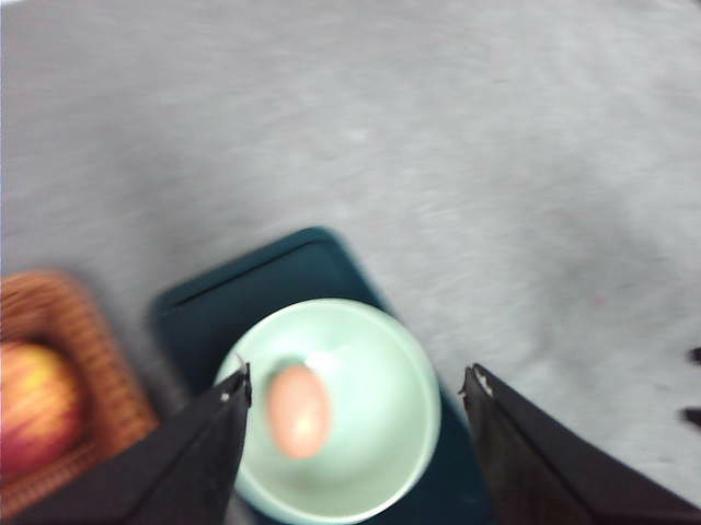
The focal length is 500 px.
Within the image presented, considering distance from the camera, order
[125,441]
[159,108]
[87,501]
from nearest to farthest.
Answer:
[87,501], [125,441], [159,108]

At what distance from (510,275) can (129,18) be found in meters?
0.45

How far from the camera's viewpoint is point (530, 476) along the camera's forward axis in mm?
89

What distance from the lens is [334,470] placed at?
33.8 centimetres

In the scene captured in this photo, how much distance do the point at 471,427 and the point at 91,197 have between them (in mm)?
390

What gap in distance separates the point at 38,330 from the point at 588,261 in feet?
1.46

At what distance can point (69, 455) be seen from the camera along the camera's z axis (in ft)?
1.04

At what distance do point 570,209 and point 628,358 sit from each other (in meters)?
0.15

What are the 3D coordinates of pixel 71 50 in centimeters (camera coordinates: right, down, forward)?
(-27.4, -19.8, 46.8)

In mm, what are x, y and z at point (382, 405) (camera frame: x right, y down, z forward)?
(13, 102, 352)

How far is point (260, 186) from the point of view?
1.444 feet

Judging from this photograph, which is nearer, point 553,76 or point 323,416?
point 323,416

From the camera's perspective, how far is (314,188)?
449mm

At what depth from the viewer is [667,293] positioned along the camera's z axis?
466 mm

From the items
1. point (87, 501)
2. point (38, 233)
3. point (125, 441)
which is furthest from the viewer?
point (38, 233)

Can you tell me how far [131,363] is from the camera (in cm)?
35.3

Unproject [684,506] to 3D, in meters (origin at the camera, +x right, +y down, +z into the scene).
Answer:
(0.045, 0.035, 0.070)

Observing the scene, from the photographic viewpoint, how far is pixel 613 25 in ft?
2.08

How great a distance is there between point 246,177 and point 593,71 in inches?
16.76

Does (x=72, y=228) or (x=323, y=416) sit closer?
(x=323, y=416)

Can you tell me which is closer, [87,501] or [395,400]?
[87,501]

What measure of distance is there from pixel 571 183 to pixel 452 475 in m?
0.31

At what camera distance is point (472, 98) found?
1.744 feet
